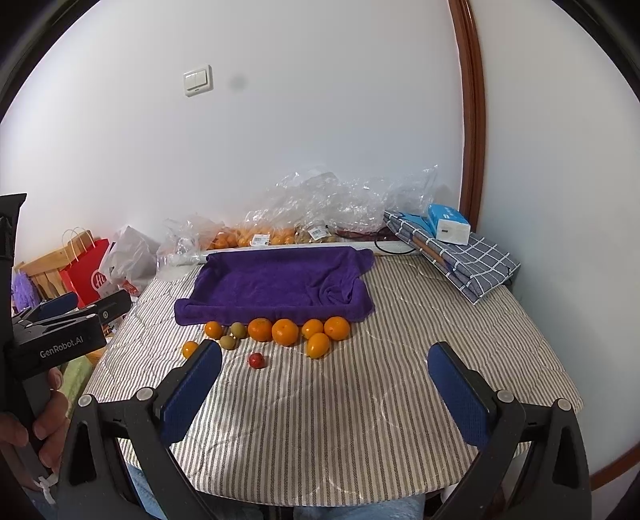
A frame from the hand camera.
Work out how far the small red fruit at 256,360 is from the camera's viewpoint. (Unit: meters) 0.341 m
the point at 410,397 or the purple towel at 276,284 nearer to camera the point at 410,397
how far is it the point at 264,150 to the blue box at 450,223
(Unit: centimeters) 52.9 cm
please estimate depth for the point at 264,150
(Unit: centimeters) 62.1 cm
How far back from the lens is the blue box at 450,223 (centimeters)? 52.6 cm
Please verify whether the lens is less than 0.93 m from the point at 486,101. yes
